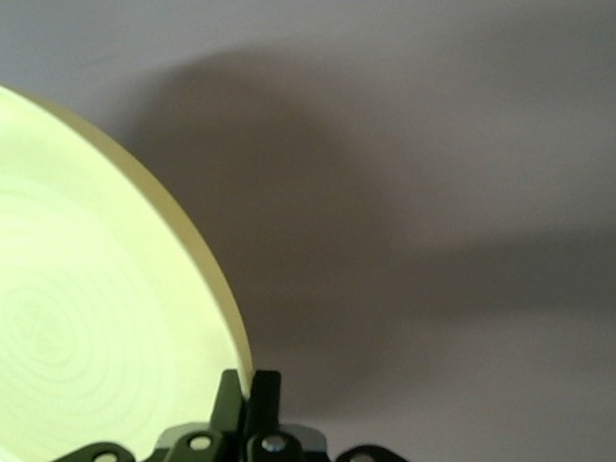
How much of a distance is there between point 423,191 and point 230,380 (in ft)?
0.376

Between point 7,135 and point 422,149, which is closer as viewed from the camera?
point 7,135

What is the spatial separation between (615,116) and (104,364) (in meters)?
0.201

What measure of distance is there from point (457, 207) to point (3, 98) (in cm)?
16.8

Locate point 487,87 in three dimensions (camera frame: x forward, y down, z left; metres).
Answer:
(0.201, -0.053, -0.067)

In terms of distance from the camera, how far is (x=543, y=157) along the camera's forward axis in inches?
8.04

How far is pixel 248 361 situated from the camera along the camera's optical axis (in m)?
0.153

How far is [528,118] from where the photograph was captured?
0.201 meters

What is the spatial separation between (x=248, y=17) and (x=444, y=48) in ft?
0.258

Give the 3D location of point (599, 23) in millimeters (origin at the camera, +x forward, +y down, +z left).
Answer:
(183, -71, -99)

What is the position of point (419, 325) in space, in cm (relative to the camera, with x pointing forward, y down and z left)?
(24.7, 4.2, -5.0)

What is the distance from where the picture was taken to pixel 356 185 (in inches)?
9.06

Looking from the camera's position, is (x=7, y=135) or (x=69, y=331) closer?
(x=7, y=135)

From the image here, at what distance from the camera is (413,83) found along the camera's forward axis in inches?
8.18

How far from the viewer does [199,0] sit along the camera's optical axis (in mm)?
218

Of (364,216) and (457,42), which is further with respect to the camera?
(364,216)

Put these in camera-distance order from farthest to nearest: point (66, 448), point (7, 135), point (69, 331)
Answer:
point (66, 448) → point (69, 331) → point (7, 135)

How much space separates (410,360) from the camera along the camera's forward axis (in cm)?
25.5

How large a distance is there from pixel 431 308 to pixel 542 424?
74mm

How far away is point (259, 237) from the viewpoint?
25.2 centimetres

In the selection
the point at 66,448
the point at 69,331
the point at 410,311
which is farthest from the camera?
the point at 410,311

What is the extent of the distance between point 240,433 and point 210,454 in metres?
0.014

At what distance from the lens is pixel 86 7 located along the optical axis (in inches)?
9.17
